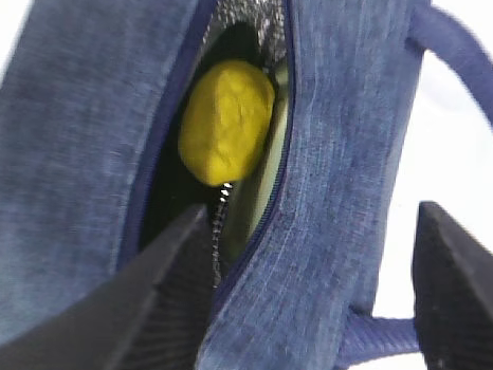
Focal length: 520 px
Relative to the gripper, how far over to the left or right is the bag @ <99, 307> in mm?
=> Left: 32mm.
